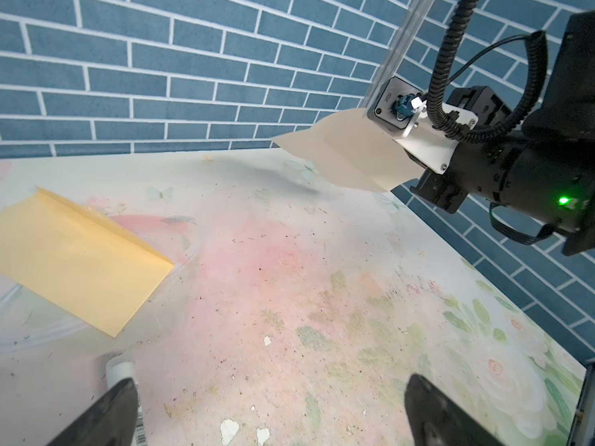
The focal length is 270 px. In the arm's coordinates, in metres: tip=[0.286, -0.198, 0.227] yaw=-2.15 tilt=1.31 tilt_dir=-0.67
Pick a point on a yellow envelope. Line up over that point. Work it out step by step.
Yellow envelope: pixel (60, 256)
Spot straight below the gripper: below the picture
Gap right in the picture ~ -0.194 m
Gap up in the picture ~ 0.199 m
Picture right, in the arm's axes = (cos(yaw), sin(yaw)) = (cos(-2.15), sin(-2.15)) = (-0.547, -0.837)
Picture up, in the arm's axes = (-sin(yaw), cos(yaw)) = (0.837, -0.547)
Move = gap right * picture right + gap up * picture up = -0.194 * (-0.547, -0.837) + 0.199 * (0.837, -0.547) = (0.273, 0.054) m
New position = tip + move = (0.286, -0.198) + (0.273, 0.054) = (0.559, -0.144) m
Distance to move = sqrt(0.273**2 + 0.054**2) = 0.278 m
Lined up before moving (within 0.02 m)? 0.278 >= 0.02, so no
